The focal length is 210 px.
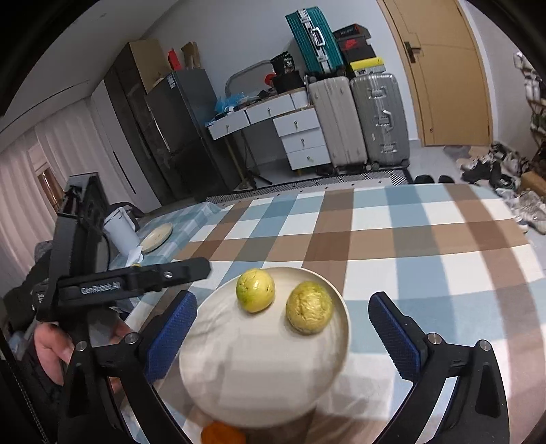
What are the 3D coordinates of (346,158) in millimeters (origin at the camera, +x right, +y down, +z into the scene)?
(496, -597, 1491)

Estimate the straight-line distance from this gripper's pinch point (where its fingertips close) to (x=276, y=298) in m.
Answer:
0.13

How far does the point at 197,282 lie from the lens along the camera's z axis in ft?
1.12

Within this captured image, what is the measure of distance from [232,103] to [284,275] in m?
1.94

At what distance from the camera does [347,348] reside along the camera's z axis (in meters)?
0.15

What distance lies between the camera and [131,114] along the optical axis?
1761 mm

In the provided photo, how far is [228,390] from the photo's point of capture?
6.72 inches

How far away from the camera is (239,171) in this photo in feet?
6.88

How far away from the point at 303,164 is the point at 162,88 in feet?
5.26

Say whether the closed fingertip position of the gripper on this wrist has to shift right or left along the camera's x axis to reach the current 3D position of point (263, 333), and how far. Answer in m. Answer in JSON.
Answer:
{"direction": "left", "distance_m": 0.023}

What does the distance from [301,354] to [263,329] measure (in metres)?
0.06

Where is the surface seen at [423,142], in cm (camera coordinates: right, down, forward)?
(136.8, -91.4, 154.8)

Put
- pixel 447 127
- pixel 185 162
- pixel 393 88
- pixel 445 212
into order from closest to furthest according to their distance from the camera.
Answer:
1. pixel 445 212
2. pixel 393 88
3. pixel 447 127
4. pixel 185 162

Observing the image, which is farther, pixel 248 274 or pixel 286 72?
pixel 286 72

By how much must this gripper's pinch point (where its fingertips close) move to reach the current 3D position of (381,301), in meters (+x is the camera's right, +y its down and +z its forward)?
(0.049, -0.003, -0.034)

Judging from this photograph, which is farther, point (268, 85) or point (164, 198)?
point (164, 198)

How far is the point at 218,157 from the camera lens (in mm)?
1885

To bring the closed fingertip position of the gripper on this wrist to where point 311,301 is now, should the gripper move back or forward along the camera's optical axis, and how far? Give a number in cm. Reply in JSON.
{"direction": "forward", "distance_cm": 5.7}

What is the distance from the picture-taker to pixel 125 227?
857 mm

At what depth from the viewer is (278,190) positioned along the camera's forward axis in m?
1.73

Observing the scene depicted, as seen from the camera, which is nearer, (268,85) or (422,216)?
(422,216)

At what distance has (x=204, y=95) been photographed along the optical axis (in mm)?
1662

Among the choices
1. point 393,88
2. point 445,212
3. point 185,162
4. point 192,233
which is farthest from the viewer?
point 185,162

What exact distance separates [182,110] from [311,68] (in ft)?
3.98

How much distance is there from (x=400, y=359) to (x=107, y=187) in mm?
3667

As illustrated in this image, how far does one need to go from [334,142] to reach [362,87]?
49.7 centimetres

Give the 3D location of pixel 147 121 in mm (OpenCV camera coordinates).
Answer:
(-1578, -1341, 1796)
